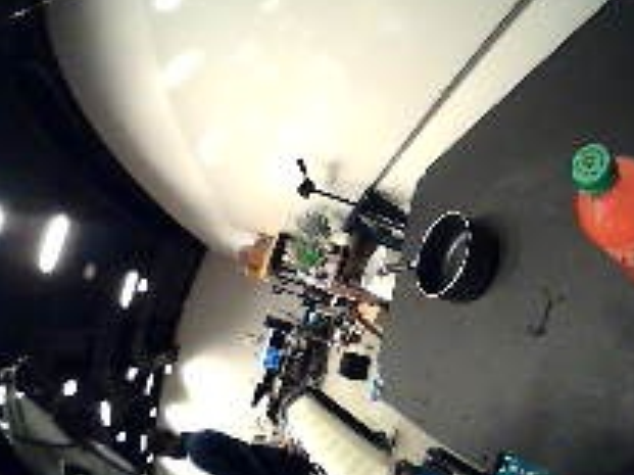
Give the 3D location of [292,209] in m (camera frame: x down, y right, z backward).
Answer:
(-0.234, -0.215, -2.052)

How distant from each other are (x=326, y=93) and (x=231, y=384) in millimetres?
7340

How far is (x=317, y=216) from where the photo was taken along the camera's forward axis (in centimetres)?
172.2

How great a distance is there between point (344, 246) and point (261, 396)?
16.898 ft

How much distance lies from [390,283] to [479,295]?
37.34 inches

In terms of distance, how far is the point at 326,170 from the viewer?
1.327m

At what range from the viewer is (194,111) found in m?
1.266

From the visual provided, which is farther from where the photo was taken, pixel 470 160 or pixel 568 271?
pixel 470 160

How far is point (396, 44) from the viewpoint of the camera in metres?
0.540

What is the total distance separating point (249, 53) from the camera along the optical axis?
77.6 cm

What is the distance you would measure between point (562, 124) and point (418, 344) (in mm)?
640

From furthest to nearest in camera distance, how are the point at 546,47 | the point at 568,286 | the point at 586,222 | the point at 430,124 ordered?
the point at 430,124 > the point at 546,47 > the point at 568,286 > the point at 586,222

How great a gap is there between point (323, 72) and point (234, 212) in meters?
2.329

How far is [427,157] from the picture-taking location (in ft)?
3.011

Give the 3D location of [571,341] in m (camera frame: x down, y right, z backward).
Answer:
(0.152, 0.325, -0.181)

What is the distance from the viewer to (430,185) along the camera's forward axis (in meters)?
0.863

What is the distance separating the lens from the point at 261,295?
22.530ft

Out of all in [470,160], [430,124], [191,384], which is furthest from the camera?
[191,384]

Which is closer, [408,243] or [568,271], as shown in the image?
[568,271]

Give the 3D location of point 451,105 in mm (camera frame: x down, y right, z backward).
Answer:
(-451, 437, -637)

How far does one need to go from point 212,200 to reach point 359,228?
1838 millimetres

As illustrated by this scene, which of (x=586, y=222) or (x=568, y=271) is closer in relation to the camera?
(x=586, y=222)

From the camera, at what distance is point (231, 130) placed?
131.4 cm
